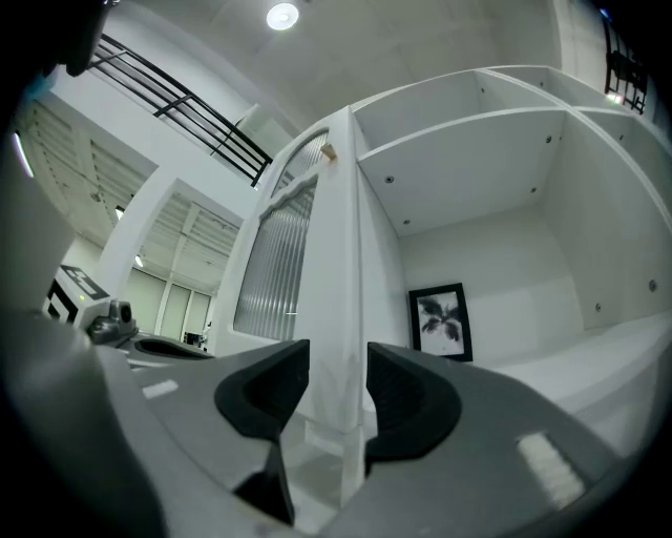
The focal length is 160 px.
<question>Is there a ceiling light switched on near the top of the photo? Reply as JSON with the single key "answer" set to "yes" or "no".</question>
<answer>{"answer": "yes"}</answer>
<question>nearer the camera? pixel <240, 256> or the cabinet door @ <334, 263></question>
<answer>cabinet door @ <334, 263></answer>
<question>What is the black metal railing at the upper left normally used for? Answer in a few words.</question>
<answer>Keeping people from falling</answer>
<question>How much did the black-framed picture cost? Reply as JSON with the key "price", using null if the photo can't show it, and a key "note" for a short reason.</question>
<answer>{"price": null, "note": "The photo can't show what the framed picture cost."}</answer>
<question>Is pixel <392, 360> in front of pixel <235, 165>, as seen from the camera?</question>
<answer>yes</answer>
<question>So which is further, pixel <314, 173> or pixel <349, 359>?</question>
<answer>pixel <314, 173></answer>
